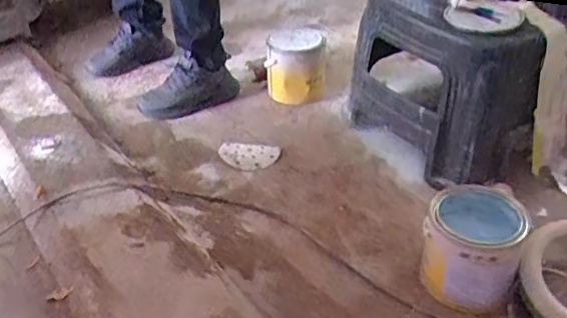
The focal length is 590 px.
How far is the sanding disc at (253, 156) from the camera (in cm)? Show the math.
Endpoints: (218, 152), (279, 156)
Physical size: about 14.9 cm
Size in the image = sqrt((279 - 218)^2 + (156 - 152)^2) = 61 px
Distance = focal length * physical size / size in the image = 590 * 14.9 / 61 = 144.1 cm
